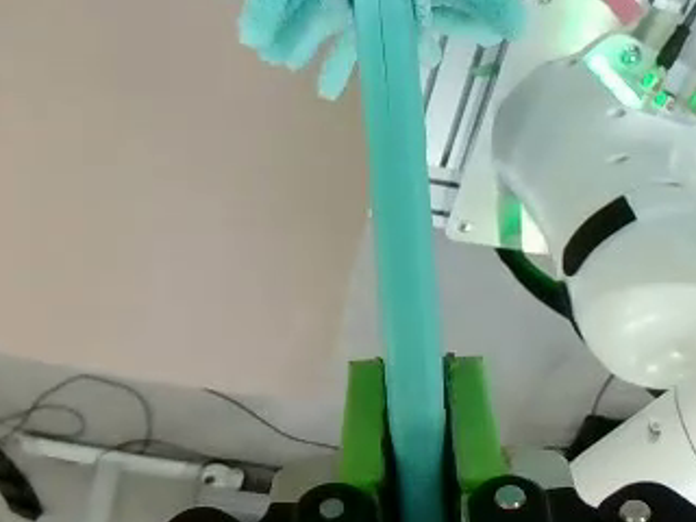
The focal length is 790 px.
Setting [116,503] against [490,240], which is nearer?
[490,240]

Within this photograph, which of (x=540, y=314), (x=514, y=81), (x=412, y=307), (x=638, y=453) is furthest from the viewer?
(x=540, y=314)

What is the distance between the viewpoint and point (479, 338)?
5.611ft

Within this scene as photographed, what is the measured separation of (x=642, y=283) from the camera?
403mm

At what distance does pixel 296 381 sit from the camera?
1.934 ft

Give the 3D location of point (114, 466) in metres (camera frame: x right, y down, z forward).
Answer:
(-0.608, 0.545, 1.968)

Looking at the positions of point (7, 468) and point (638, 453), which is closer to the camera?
point (638, 453)

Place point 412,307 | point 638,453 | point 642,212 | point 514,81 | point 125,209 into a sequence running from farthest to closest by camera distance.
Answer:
point 514,81 > point 125,209 > point 642,212 > point 638,453 > point 412,307

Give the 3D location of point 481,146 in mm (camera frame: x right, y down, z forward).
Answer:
(107, -90, 621)

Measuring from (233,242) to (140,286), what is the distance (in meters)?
0.077

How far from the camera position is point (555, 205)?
1.645ft

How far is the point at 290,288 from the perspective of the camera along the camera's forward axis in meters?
0.531

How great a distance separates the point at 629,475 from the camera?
35.4 centimetres

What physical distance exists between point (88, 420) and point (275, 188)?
5.379 feet

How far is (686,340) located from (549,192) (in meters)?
0.166

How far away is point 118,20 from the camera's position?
0.410 meters

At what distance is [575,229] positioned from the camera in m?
0.467

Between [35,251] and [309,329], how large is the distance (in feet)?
0.648

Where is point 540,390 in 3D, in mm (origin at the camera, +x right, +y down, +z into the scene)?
(452, 311, 1822)

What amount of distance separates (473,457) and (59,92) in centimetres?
39.1

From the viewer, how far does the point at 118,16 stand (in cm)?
40.9

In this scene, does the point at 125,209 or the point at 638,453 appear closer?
the point at 638,453

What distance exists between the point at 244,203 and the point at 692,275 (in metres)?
0.268
